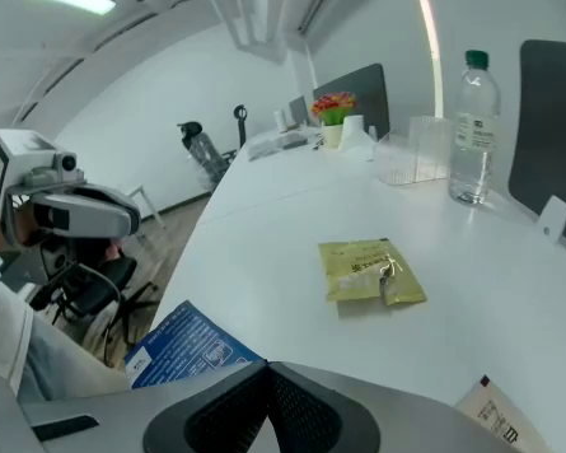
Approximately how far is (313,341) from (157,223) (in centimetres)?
372.2

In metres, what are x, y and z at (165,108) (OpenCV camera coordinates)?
(-1.731, -1.898, 2.562)

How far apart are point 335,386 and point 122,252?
5.653ft

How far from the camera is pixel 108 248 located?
0.16 metres

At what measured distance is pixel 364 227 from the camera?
0.853ft

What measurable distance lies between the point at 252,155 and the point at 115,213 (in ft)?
2.83

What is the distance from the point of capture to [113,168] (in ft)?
9.16

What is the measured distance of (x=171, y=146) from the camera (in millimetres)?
2853

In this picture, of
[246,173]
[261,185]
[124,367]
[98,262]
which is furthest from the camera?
[124,367]

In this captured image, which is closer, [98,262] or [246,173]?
[98,262]

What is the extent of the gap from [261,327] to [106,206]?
7.11 inches

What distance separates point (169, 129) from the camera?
2716 millimetres

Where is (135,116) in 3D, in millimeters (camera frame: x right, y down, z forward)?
(-2271, -1883, 2501)

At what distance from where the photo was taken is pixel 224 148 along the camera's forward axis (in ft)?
9.80

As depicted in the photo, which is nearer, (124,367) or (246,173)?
(246,173)

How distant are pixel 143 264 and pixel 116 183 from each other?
211.5 centimetres

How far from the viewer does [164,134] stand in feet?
9.00

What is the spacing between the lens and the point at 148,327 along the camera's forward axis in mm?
1115

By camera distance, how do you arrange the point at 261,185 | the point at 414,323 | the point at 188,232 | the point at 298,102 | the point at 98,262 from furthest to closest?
1. the point at 188,232
2. the point at 298,102
3. the point at 261,185
4. the point at 98,262
5. the point at 414,323

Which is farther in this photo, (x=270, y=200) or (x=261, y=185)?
(x=261, y=185)

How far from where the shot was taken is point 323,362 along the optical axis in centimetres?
12.6

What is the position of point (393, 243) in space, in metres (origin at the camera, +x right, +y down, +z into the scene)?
(0.134, 0.017, 0.219)

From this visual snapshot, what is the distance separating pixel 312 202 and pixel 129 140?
3.76 m
